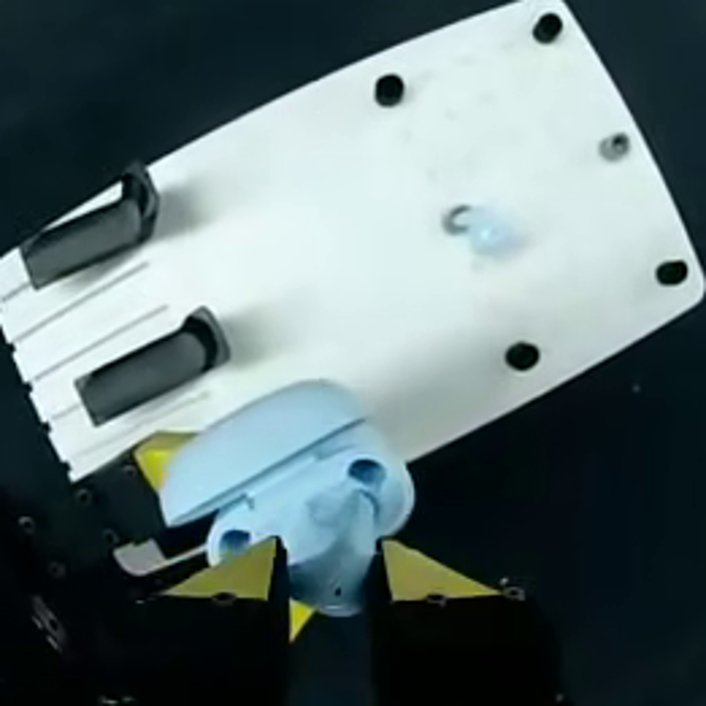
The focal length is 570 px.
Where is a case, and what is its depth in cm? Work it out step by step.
Pixel: (296, 490)
Edge pixels: (197, 433), (388, 534)
Apparent size = √((388 - 197)² + (534 - 433)²) = 216 px
Actual size ≈ 4.3 cm
Depth = focal length × actual size / apparent size = 570 × 4.3 / 216 = 11.3 cm
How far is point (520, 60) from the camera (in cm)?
22.0
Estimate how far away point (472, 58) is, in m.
0.221
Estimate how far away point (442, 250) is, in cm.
22.5
